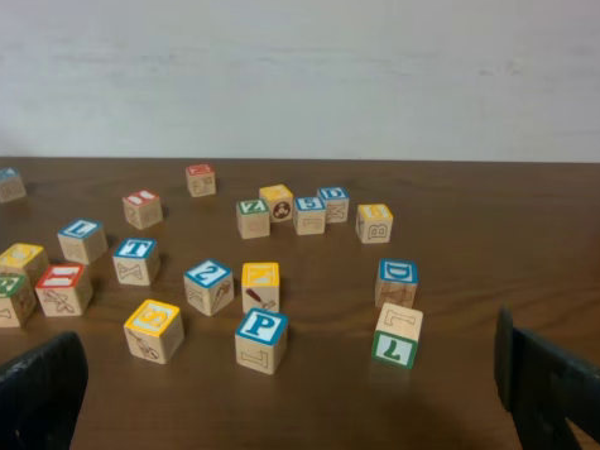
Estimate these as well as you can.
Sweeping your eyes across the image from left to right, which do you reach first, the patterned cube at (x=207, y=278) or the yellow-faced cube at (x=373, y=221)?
the patterned cube

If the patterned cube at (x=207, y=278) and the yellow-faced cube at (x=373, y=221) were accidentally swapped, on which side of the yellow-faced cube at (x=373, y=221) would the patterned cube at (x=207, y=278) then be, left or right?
right

